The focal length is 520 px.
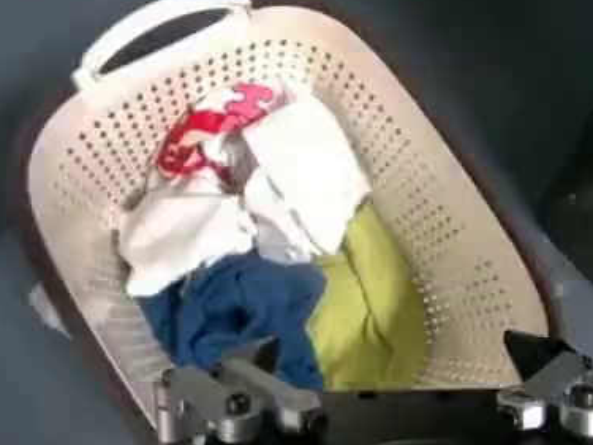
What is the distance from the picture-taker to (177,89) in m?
0.460

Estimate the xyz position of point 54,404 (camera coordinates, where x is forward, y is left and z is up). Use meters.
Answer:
(0.504, 0.215, -0.164)

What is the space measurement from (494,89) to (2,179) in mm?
598

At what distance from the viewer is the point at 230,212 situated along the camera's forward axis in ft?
1.585

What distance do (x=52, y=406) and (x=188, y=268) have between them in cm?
17.8

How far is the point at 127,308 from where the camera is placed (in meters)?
0.481

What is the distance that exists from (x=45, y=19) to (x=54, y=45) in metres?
0.030

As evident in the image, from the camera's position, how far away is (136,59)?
425 mm

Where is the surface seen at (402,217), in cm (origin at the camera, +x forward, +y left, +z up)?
(52.2, -10.9, 0.5)

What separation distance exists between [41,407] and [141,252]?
0.546ft

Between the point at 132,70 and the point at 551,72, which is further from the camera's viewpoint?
the point at 551,72

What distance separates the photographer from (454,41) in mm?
712

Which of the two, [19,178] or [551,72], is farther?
[551,72]

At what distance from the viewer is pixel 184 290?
1.589 ft

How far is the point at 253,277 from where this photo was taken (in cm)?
49.1

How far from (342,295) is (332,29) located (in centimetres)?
25.7

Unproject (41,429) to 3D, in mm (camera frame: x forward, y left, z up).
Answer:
(498, 222, -183)

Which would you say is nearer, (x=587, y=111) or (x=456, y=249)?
(x=456, y=249)

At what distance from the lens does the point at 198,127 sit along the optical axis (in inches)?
19.32

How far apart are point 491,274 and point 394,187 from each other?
0.416 feet

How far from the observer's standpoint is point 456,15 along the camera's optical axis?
72.4cm
